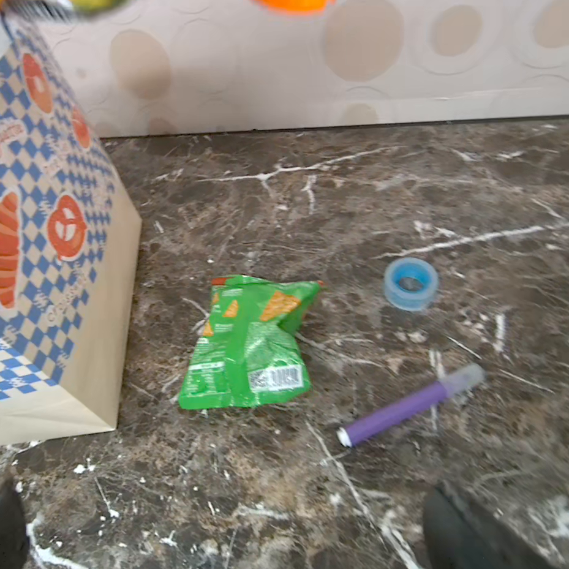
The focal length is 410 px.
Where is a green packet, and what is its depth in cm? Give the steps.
Position in the image: (247, 369)
Edge pixels: (243, 407), (256, 278)
Span in the image = √((256 - 243)² + (407 - 278)²) = 130 px
Real span ≈ 11.6 cm
Distance = focal length × real span / span in the image = 410 × 11.6 / 130 = 36.6 cm
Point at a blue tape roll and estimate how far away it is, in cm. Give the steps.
Position in the image: (410, 277)
Edge pixels: (405, 310), (415, 258)
Span in the image = √((415 - 405)² + (310 - 258)²) = 53 px
Real span ≈ 5.3 cm
Distance = focal length × real span / span in the image = 410 × 5.3 / 53 = 41.0 cm
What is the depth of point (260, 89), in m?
0.633
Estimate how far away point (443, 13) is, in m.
0.499
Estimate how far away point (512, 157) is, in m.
0.495
